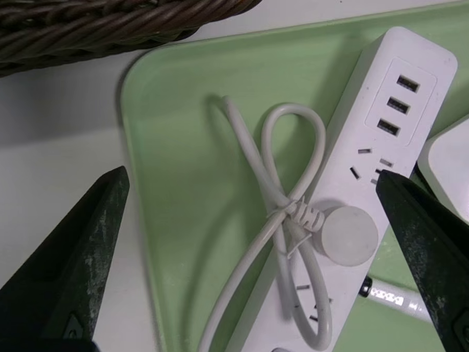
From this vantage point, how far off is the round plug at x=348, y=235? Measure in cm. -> 17
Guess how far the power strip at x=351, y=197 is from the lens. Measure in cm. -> 19
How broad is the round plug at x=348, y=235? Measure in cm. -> 3
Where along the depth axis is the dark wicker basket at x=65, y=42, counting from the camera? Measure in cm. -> 13
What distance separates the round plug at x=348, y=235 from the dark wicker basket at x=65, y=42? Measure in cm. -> 15
